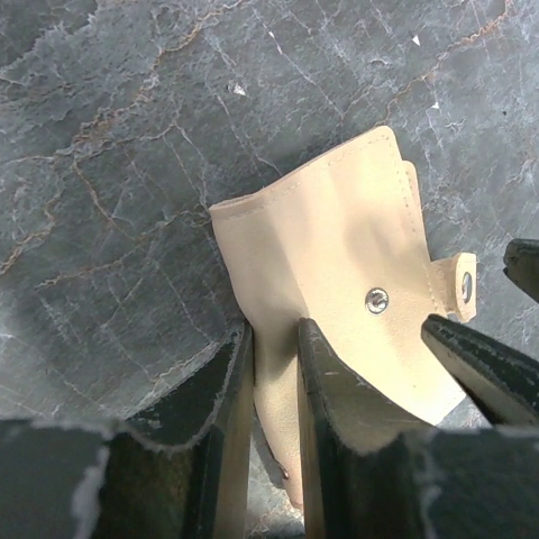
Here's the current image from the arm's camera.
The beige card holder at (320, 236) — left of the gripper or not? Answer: No.
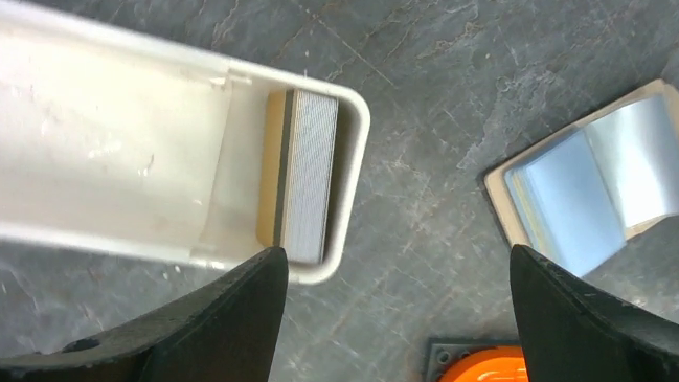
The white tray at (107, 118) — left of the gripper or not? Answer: Yes.
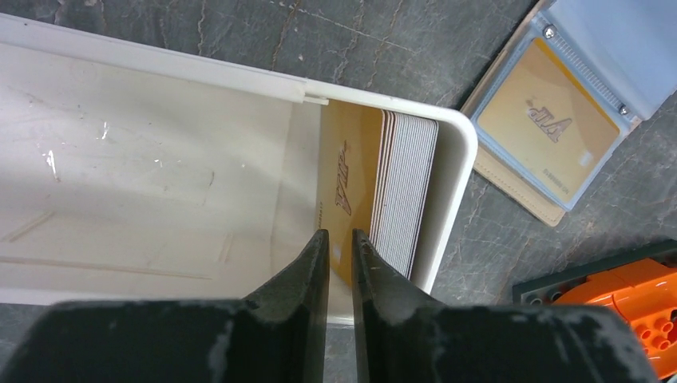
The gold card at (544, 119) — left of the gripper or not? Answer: No.
